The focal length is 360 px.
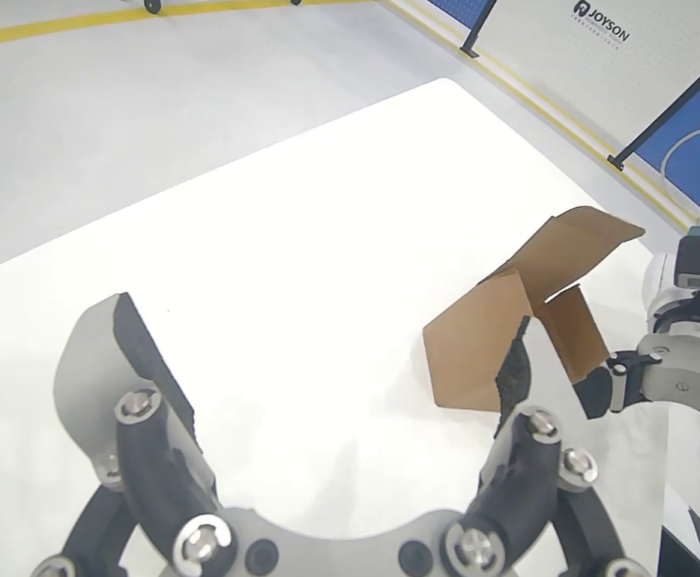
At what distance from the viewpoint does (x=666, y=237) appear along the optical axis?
2.354m

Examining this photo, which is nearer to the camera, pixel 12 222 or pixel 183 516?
pixel 183 516

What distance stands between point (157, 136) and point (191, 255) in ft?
3.870

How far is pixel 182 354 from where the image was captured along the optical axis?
254mm

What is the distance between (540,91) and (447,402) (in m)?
3.254

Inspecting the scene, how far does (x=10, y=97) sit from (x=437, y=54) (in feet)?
8.400

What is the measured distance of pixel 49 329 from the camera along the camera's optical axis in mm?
230

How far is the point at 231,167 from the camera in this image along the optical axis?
1.252ft

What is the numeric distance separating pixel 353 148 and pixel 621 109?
118.70 inches

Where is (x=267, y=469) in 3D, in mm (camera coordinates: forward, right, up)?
(234, -56, -122)

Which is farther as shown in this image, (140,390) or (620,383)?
(620,383)

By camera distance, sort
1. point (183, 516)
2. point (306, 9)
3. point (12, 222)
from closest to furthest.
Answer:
point (183, 516), point (12, 222), point (306, 9)

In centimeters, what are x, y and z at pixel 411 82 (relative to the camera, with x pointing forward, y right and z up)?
(219.9, 37.4, 124.2)

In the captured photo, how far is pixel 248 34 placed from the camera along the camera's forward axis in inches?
72.47

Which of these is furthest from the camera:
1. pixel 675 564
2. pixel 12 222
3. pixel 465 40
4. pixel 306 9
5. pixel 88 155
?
pixel 465 40

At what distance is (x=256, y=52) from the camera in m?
1.770

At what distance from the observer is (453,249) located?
1.482ft

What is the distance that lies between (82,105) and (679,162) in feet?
11.602

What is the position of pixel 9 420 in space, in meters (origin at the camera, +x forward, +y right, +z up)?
(0.193, -0.201, -0.077)

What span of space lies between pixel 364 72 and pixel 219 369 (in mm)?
2210

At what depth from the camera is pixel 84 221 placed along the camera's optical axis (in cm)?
95.5

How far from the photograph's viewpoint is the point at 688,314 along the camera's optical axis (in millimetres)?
312

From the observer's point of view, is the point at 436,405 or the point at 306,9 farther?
the point at 306,9
